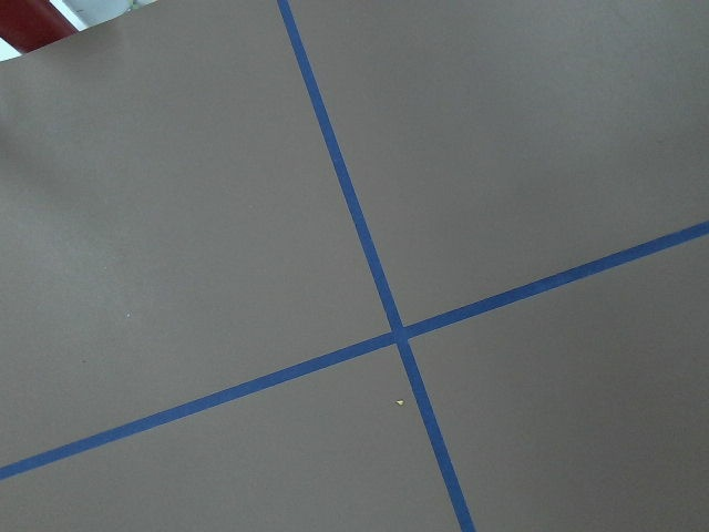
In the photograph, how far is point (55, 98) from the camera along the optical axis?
0.513 metres

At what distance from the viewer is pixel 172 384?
0.437 meters

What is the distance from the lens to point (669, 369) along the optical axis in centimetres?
38.8

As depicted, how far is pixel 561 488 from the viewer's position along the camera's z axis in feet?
1.257

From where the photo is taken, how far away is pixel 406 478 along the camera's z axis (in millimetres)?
398

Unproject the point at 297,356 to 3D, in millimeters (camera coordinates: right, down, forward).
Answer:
(-48, 73, 429)

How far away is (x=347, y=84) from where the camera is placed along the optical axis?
47.5 cm

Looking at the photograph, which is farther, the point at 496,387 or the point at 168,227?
the point at 168,227

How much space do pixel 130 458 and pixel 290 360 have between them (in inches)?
6.15

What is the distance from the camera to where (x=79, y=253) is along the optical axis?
47.4 cm

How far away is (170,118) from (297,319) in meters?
0.233

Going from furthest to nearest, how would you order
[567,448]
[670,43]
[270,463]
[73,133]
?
[73,133], [670,43], [270,463], [567,448]

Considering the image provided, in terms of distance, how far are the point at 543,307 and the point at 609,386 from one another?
0.248 feet

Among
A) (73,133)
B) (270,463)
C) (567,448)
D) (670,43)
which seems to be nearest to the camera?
(567,448)

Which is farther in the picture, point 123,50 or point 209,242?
point 123,50

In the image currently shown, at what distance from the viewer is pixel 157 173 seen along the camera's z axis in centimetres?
48.1

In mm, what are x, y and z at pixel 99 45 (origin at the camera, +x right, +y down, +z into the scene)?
(-259, -226, 519)

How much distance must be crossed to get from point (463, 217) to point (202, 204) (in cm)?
23.3

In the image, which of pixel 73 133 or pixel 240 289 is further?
pixel 73 133

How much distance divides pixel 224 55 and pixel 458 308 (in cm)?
32.7

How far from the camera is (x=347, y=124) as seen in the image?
1.532ft

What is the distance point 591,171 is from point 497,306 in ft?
0.455

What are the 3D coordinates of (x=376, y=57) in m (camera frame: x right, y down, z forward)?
(0.019, -0.196, 0.477)
